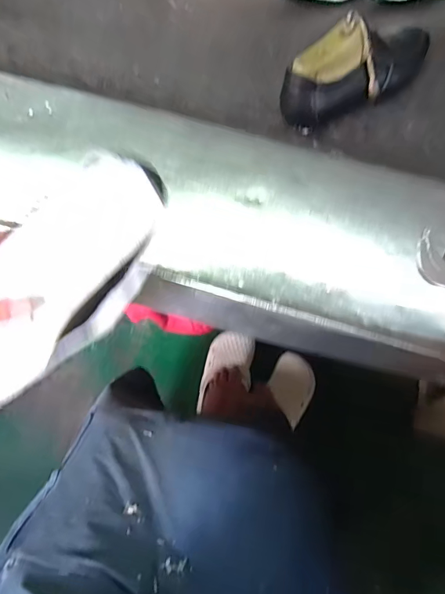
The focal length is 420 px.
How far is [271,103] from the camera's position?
60.8cm

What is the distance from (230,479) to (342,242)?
0.324 meters

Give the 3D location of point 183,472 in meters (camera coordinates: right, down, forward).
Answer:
(-0.051, 0.228, 0.553)

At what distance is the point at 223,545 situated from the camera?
500 mm

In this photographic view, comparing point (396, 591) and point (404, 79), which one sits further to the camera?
point (396, 591)

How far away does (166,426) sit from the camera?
57.7 centimetres

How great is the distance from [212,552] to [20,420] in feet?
2.270

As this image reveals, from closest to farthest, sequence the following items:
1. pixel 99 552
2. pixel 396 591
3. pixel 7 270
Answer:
pixel 7 270
pixel 99 552
pixel 396 591

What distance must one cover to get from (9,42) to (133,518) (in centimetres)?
71.2

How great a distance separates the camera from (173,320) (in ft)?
3.712

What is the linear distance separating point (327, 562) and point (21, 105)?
2.203 feet

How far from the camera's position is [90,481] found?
0.518 m

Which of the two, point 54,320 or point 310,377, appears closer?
point 54,320

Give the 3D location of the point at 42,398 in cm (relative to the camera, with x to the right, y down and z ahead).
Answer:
(-43.4, 24.3, 102.5)

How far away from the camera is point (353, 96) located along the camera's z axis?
0.573 m

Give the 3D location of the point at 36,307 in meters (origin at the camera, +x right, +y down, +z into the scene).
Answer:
(-0.149, 0.008, 0.341)

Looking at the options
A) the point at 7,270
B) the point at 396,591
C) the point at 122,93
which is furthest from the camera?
the point at 396,591

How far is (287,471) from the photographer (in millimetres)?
534

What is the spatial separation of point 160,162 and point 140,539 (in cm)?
44.4

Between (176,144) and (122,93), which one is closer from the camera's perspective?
(176,144)

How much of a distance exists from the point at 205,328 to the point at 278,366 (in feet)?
0.716

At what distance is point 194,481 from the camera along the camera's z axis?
1.794ft

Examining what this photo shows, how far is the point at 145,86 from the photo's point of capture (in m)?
0.613
